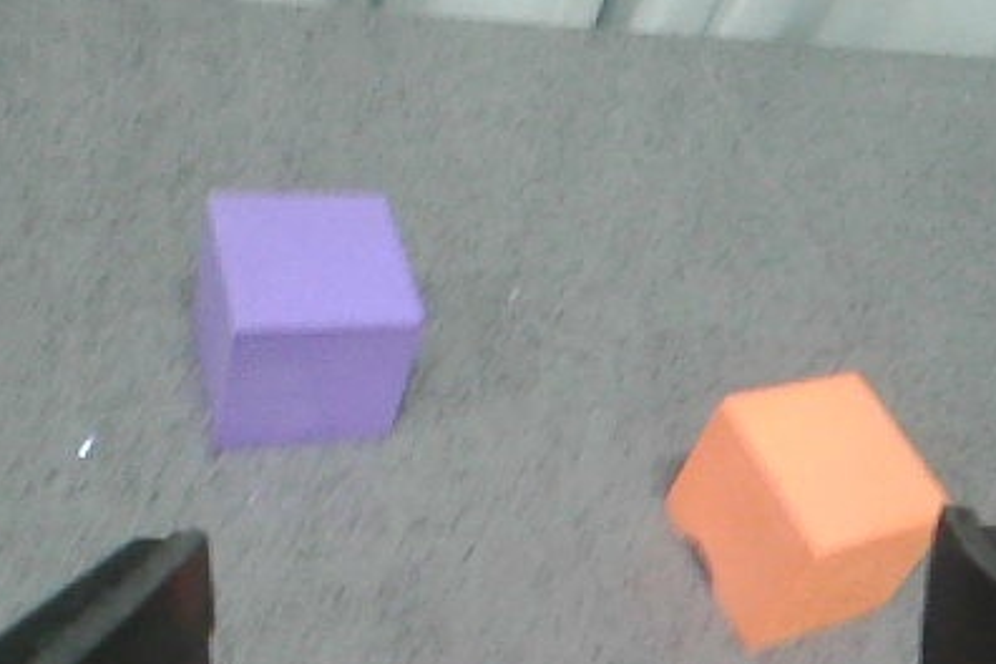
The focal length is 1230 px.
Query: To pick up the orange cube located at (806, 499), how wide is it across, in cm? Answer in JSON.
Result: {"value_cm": 8.0}
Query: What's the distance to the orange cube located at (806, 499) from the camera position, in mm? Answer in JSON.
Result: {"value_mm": 390}
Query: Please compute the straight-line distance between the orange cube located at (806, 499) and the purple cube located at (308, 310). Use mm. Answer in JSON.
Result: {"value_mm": 167}
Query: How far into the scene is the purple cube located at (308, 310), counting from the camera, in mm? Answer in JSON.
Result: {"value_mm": 385}
